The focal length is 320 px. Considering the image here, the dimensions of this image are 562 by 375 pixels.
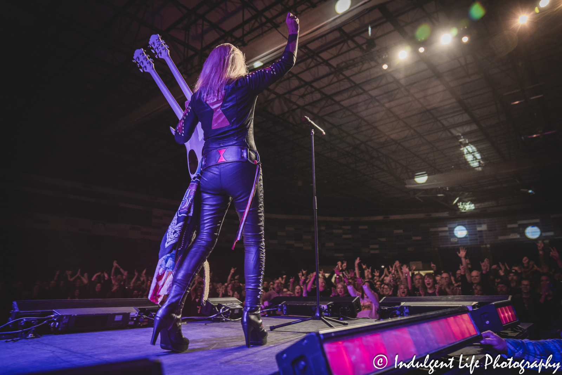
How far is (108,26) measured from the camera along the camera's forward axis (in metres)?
7.22

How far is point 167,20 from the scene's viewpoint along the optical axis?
7316 millimetres

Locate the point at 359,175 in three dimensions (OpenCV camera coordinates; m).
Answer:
(4.09, -0.60, 16.58)

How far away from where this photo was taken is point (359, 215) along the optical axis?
20.3 meters

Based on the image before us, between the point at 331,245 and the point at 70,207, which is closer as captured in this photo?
the point at 70,207

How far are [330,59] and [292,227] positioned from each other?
11.2 m

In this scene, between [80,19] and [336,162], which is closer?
[80,19]

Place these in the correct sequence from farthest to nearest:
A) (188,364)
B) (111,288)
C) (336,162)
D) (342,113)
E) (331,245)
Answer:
(331,245) → (336,162) → (342,113) → (111,288) → (188,364)

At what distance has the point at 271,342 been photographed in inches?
69.2

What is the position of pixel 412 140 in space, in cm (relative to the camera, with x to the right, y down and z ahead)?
(552, -197, 1332)

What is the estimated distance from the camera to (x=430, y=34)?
7781 millimetres

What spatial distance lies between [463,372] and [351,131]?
1172cm

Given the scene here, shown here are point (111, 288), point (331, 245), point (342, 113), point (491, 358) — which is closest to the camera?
point (491, 358)

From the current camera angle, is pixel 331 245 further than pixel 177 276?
Yes

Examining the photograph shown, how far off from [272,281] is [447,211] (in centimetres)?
1255

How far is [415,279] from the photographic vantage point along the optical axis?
25.0 feet

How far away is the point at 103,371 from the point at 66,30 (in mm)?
8915

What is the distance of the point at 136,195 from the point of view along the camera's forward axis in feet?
46.7

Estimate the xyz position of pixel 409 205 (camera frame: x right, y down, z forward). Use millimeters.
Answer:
(8195, 1163, 20266)

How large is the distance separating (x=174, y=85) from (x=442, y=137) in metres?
10.4

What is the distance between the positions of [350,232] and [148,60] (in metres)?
18.1

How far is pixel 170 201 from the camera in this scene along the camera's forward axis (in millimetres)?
15383

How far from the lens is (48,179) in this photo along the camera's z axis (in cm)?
1178
